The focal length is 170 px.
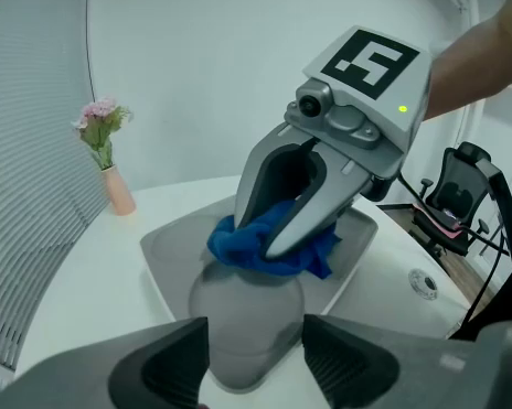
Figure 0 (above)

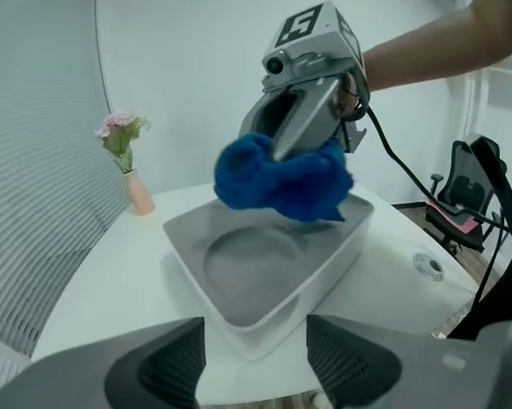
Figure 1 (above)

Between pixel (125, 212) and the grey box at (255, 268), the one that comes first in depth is the grey box at (255, 268).
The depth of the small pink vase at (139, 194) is 41.6 centimeters.
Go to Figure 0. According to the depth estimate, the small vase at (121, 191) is 35.9 centimeters from the camera.
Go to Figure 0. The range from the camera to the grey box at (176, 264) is 14.1 centimeters.
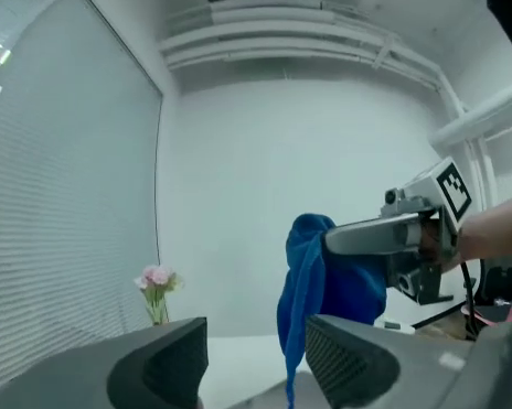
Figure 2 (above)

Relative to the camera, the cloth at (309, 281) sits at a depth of 13.2 centimeters.
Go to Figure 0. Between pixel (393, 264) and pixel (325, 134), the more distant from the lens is pixel (393, 264).
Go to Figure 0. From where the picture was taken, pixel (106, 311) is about 16.1 centimeters away.
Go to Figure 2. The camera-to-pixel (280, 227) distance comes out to 115.8 centimeters.
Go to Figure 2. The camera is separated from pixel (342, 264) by 14.2 centimeters.
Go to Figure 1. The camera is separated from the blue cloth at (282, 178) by 11.5 centimeters.
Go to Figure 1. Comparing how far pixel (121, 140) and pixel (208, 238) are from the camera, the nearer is pixel (208, 238).
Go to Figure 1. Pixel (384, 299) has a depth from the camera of 17.2 centimeters.
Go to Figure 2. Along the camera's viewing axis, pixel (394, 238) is 12.7 centimeters out.
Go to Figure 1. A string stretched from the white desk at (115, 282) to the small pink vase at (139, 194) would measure 26.5 centimeters.
